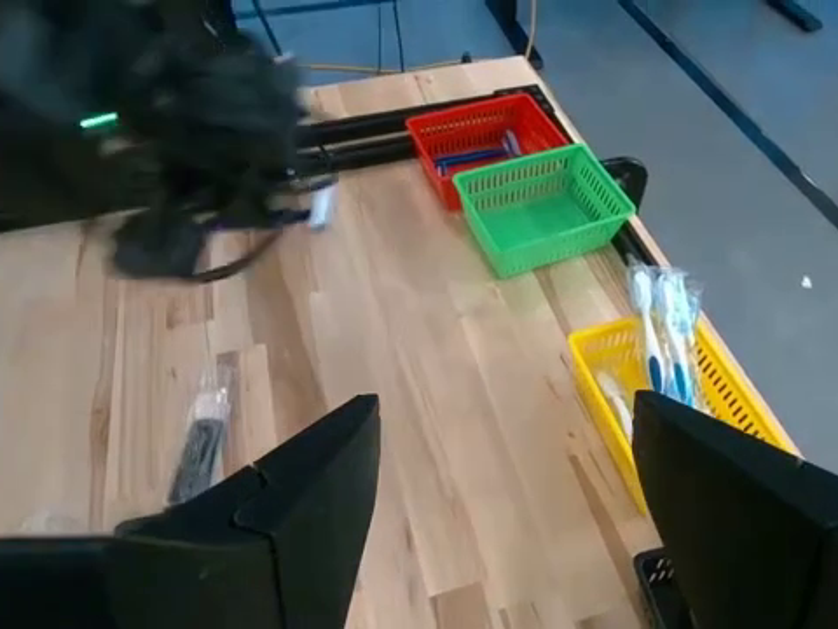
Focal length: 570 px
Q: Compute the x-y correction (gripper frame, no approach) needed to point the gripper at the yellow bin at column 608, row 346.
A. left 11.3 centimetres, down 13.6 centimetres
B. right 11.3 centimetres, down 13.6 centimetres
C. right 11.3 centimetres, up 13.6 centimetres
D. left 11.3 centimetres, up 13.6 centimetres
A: B
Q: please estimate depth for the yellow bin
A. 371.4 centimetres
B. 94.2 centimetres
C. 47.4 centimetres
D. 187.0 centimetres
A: C
